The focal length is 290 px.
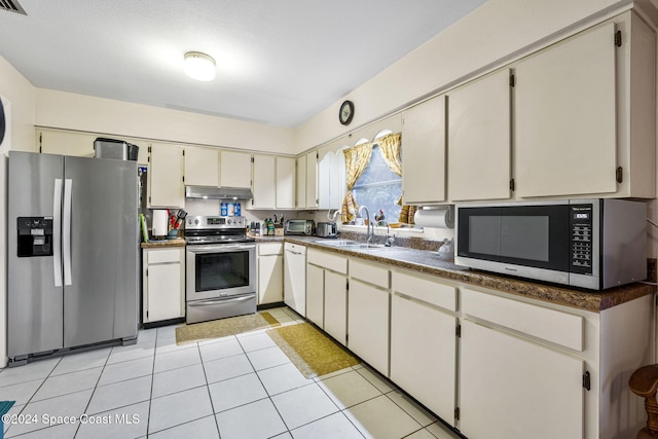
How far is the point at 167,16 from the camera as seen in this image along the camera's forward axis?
1.93m

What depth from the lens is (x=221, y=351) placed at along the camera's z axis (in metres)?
2.65

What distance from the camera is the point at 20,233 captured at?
2375 millimetres

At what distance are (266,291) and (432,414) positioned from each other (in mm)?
2458

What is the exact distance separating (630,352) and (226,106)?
154 inches

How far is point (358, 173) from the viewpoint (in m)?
3.48

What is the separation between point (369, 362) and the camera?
2.25m

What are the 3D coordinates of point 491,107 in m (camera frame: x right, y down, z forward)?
(0.97, -0.66, 1.72)

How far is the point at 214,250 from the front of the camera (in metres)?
3.37

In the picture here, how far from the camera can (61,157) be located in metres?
2.48

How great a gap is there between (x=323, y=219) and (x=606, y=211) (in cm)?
337

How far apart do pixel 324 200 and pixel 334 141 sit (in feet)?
2.68

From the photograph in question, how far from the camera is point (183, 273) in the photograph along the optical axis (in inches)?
129

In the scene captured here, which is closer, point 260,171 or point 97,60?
point 97,60

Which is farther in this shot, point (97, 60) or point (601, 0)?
point (97, 60)

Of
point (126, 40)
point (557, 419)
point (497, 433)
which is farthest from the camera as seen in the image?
point (126, 40)

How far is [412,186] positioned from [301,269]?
66.3 inches

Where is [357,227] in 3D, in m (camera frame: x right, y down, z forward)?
(0.35, 0.10, 3.53)

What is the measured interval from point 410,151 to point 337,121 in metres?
1.29

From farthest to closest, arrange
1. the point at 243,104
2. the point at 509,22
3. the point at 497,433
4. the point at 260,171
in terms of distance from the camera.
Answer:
the point at 260,171, the point at 243,104, the point at 509,22, the point at 497,433

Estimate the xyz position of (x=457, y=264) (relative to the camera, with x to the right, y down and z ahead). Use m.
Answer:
(0.74, 0.26, 1.68)

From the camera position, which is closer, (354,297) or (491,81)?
(491,81)

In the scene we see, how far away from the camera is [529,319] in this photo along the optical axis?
4.09 feet
